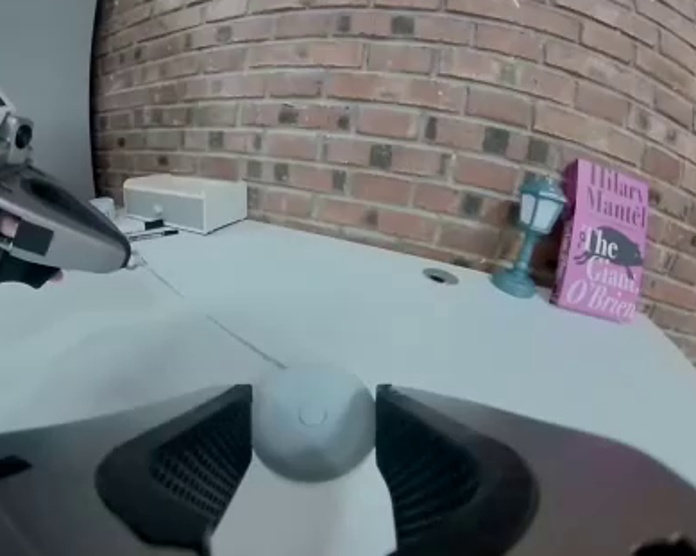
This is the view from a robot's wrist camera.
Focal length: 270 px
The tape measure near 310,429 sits 9.1 cm from the camera.
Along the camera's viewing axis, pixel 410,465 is 8.0 cm out.
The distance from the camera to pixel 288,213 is 53.9 cm.
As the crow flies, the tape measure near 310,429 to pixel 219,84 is 63.5 cm.
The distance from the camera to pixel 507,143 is 39.8 cm.
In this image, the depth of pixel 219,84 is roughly 44.6 cm.
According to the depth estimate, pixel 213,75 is 43.9 cm from the camera.
